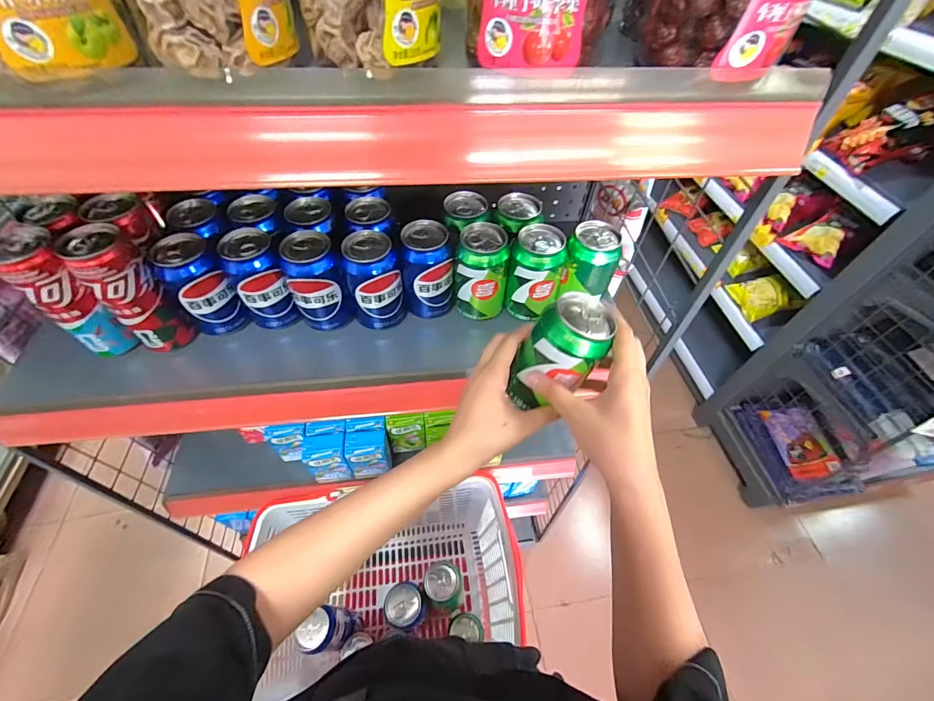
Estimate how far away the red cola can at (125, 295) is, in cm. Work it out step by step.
Edges: (78, 226), (176, 349)
Real span: about 17.1 cm
Span in pixels = sqrt((176 - 78)^2 + (349 - 226)^2) = 157 px
Focal length: about 390 px
Depth = focal length * real span / span in pixels = 390 * 17.1 / 157 = 42.5 cm
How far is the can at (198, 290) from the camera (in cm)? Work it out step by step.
Edges: (168, 235), (227, 333)
Real span: about 13.3 cm
Span in pixels = sqrt((227 - 168)^2 + (333 - 235)^2) = 114 px
Depth = focal length * real span / span in pixels = 390 * 13.3 / 114 = 45.5 cm
